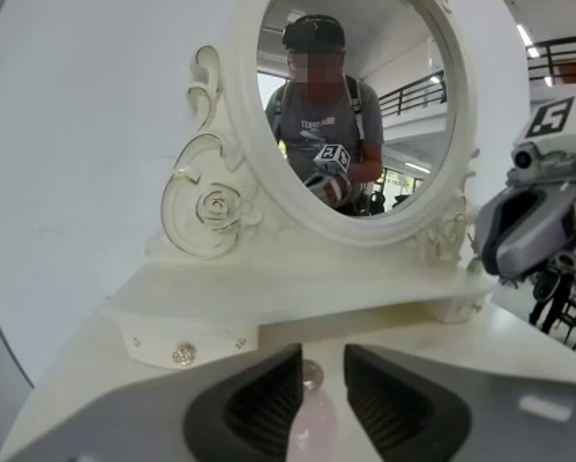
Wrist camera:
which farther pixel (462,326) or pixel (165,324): Pixel (462,326)
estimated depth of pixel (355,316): 37.7 cm
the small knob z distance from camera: 21.3 cm
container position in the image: (314,426)
